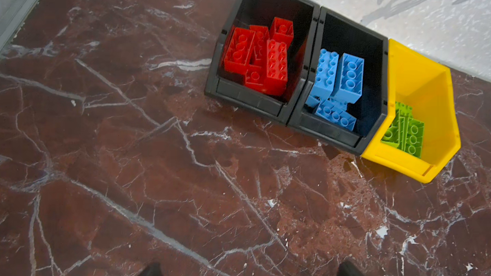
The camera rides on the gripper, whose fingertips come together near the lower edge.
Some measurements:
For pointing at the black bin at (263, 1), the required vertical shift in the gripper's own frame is up.
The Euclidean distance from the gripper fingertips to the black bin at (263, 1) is 374 mm.
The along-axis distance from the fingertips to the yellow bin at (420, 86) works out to 337 mm.
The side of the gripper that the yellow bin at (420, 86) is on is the right.
